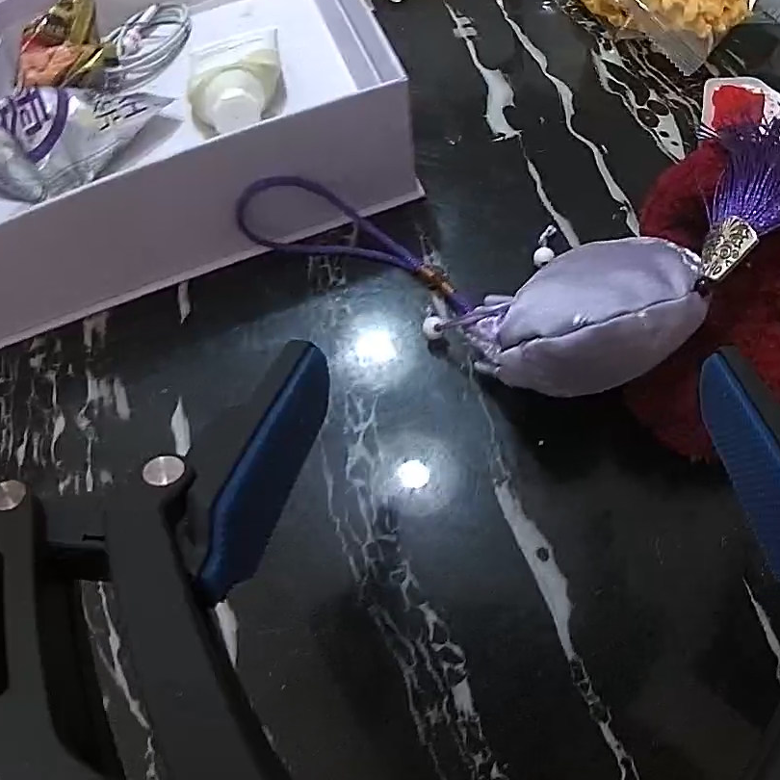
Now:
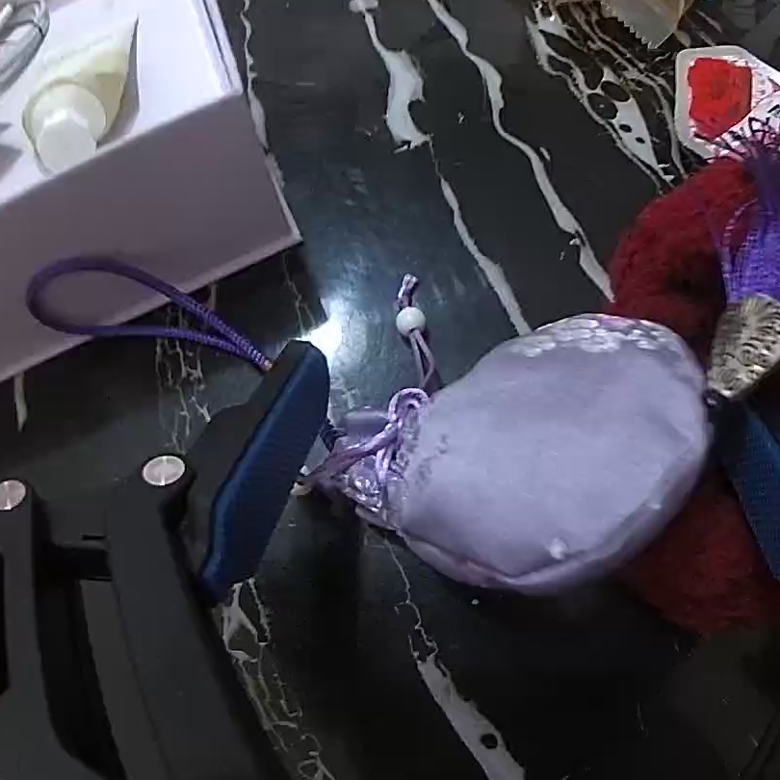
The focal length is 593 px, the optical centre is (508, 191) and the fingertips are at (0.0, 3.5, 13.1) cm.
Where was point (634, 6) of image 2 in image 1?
[674, 43]
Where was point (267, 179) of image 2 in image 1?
[406, 150]
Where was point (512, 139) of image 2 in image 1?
[580, 137]
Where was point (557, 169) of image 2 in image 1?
[612, 159]
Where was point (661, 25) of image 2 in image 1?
[694, 58]
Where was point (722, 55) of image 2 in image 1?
[742, 83]
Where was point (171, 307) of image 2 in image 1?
[348, 228]
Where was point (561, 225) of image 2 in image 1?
[614, 197]
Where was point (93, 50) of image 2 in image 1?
[249, 47]
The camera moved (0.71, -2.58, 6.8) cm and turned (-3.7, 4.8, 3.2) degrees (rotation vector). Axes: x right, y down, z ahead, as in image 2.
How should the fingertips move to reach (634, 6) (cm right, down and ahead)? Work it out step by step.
Same point in image 1: (674, 43)
Lens distortion: too large to triangulate
Depth by eye ≈ 20.6 cm
Right of the camera ≈ 4.6 cm
Down from the camera ≈ -6.8 cm
Offset = (right, down, depth) - fingertips = (4.6, -6.8, 20.6) - (0.0, 3.5, 13.1) = (4.6, -10.3, 7.5) cm
If I closed now, would that point be between the fingertips? no
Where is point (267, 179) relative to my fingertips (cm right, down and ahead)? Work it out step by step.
Same point in image 1: (406, 150)
Lens distortion: too large to triangulate
Depth by eye ≈ 14.3 cm
Right of the camera ≈ -6.2 cm
Down from the camera ≈ -0.3 cm
Offset = (right, down, depth) - fingertips = (-6.2, -0.3, 14.3) - (0.0, 3.5, 13.1) = (-6.2, -3.8, 1.2) cm
If I closed now, would that point be between the fingertips? no
